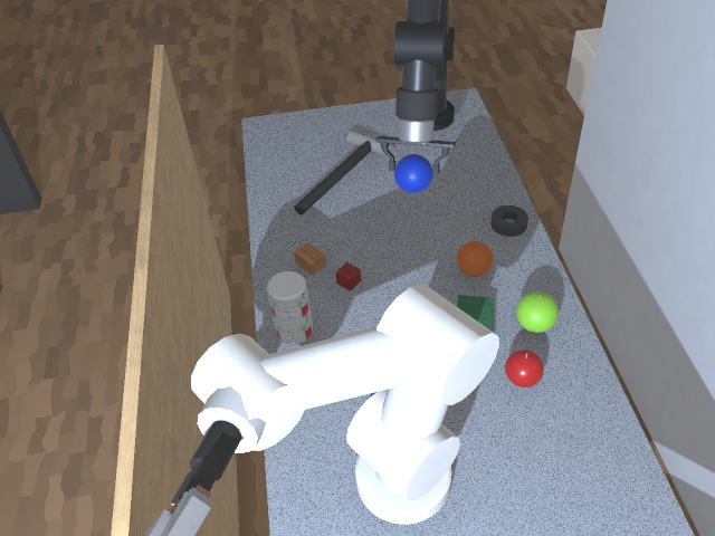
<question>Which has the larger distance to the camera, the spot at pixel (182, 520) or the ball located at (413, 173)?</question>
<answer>The ball located at (413, 173).</answer>
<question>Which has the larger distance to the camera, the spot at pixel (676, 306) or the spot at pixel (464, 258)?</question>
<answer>The spot at pixel (676, 306).</answer>
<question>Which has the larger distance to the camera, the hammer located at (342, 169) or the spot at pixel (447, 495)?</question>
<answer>The hammer located at (342, 169).</answer>
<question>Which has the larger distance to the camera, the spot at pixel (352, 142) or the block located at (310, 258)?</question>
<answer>The spot at pixel (352, 142).</answer>
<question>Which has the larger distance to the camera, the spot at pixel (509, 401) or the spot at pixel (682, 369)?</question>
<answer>The spot at pixel (682, 369).</answer>
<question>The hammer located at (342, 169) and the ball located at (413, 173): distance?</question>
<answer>0.38 m.</answer>
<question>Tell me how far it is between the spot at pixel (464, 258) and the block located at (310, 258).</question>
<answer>0.29 m.</answer>
